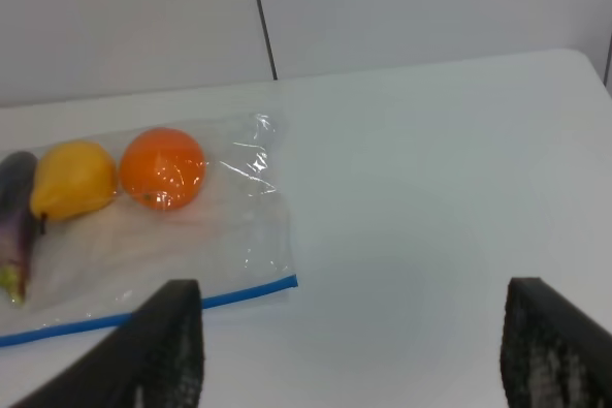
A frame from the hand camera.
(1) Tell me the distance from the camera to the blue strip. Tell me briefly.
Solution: Estimated at 503 mm.
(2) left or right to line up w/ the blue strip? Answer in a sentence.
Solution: It's left for the blue strip.
